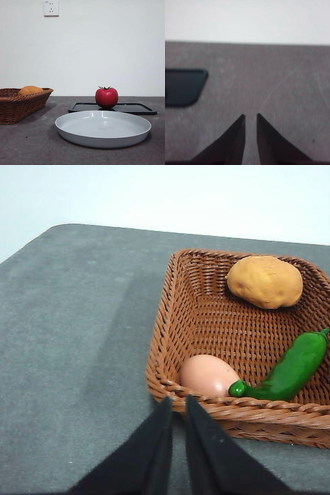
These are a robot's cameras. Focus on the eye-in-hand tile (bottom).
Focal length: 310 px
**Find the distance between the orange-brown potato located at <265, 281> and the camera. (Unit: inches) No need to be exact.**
14

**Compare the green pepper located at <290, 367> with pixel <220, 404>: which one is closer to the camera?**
pixel <220, 404>

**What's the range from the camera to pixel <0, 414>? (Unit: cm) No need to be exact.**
26

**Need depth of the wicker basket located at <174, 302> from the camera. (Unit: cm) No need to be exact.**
31

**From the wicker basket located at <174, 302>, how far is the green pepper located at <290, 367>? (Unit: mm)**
124

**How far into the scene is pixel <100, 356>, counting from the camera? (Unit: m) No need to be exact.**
0.33

